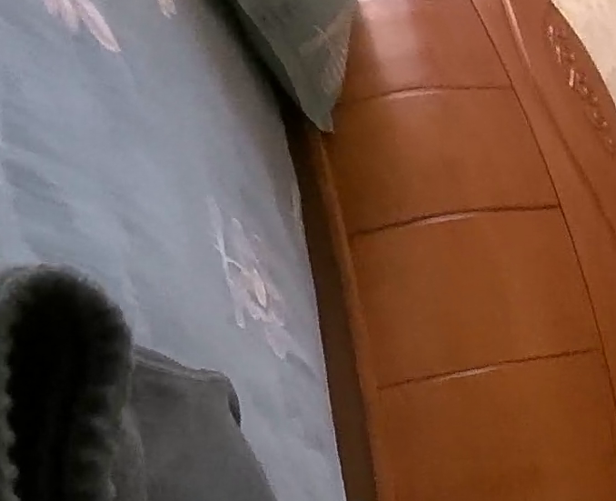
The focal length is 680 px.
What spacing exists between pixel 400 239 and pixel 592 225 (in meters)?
0.37

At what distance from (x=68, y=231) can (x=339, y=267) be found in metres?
0.75

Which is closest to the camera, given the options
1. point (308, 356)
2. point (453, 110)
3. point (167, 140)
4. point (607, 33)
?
point (167, 140)

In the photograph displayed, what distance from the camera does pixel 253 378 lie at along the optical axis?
641 mm

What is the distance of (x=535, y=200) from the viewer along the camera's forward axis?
1.15 metres

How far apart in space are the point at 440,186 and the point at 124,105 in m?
0.74

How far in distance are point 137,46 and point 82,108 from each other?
16.5cm

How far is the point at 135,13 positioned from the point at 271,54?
0.48 m

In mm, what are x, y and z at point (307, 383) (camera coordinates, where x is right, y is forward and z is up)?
(1, 857, -167)

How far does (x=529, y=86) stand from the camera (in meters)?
1.27

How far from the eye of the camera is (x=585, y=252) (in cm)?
111.5

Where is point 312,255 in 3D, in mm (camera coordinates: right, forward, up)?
(8, 1104, -8)

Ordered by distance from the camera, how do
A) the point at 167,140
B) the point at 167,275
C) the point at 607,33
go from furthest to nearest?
the point at 607,33 > the point at 167,140 > the point at 167,275

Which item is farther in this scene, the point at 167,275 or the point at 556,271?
the point at 556,271

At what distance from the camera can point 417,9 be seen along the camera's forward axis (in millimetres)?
1324

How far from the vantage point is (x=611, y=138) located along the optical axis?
124.6 cm

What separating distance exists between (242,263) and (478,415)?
477 millimetres

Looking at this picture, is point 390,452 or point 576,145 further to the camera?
point 576,145

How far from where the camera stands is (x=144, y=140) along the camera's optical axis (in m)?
0.52

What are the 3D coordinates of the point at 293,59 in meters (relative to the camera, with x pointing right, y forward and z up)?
(-0.012, 1.054, 0.303)

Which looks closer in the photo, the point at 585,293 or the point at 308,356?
the point at 308,356

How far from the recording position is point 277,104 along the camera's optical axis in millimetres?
1196

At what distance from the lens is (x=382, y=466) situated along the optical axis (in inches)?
37.32
